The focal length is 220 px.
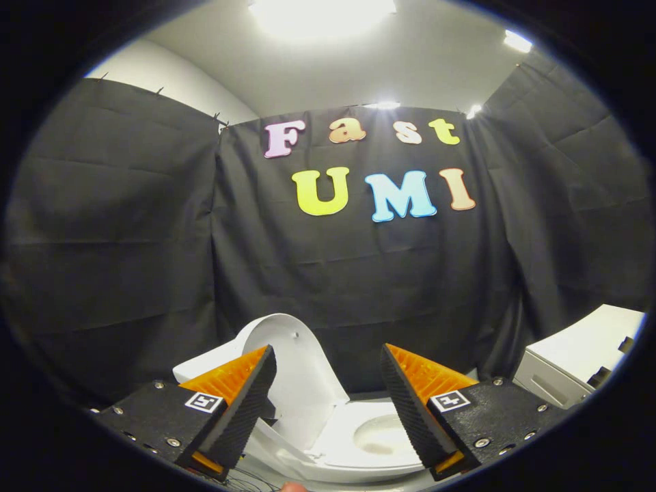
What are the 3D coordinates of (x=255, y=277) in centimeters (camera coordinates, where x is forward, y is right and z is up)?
(111.7, -38.1, -18.3)

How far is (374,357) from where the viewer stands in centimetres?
97.4

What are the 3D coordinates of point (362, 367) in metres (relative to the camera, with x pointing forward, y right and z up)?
(0.970, 0.172, -0.708)

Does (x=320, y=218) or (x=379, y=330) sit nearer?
(x=379, y=330)

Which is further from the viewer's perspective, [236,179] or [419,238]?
[236,179]

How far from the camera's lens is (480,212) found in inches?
42.22

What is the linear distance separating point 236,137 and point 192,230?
84.8cm

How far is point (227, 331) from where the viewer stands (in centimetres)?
102.4

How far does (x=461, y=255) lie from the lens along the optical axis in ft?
3.386

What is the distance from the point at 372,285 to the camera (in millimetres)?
1045

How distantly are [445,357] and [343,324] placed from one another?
612 millimetres

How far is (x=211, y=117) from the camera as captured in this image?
1322 millimetres

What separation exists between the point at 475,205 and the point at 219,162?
1.646m

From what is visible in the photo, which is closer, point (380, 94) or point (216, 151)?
point (216, 151)

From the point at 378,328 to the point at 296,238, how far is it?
66.0 cm

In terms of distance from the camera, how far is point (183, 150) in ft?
3.480

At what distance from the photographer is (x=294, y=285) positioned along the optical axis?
3.567 feet
